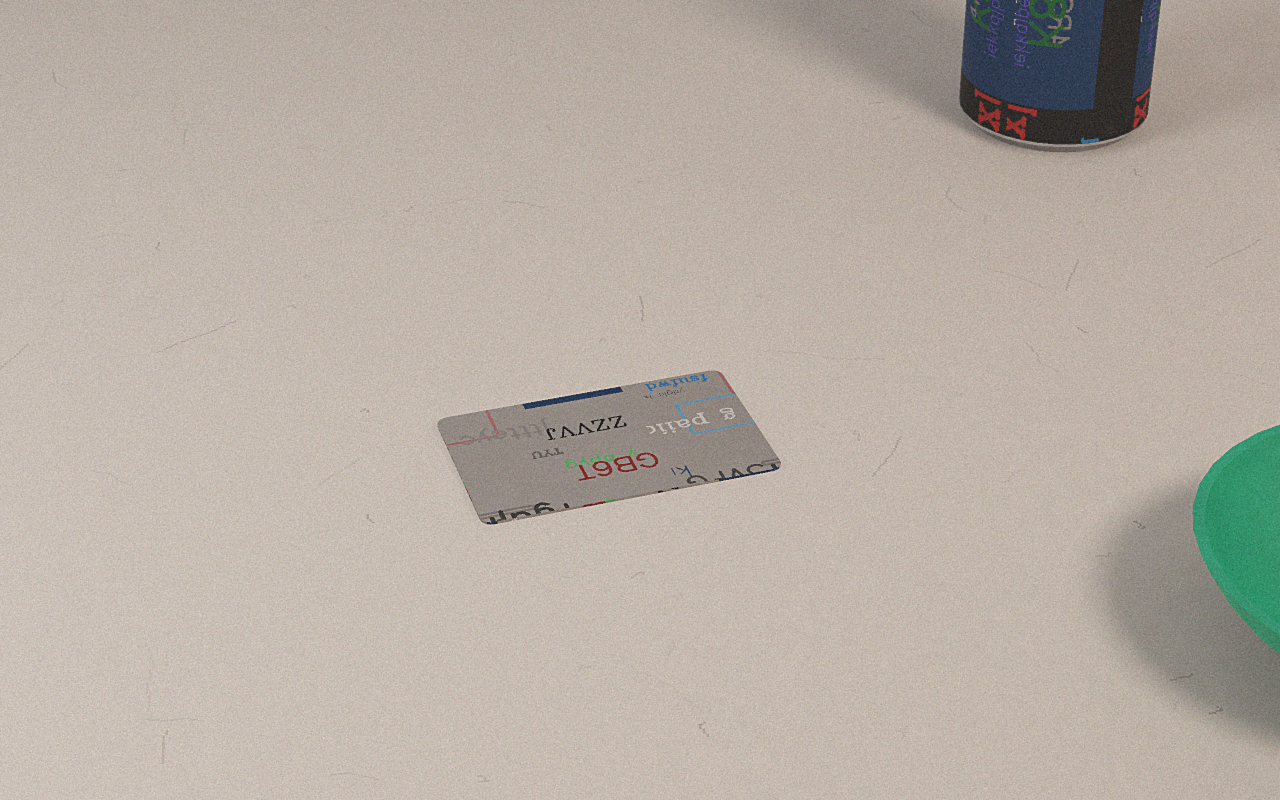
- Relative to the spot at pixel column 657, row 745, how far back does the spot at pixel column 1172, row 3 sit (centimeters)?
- roughly 36.5 cm
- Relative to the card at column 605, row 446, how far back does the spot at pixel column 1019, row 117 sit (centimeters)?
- roughly 14.6 cm
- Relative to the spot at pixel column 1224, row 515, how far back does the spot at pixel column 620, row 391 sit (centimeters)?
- roughly 9.1 cm
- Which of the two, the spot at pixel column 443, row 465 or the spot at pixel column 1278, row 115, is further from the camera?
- the spot at pixel column 1278, row 115
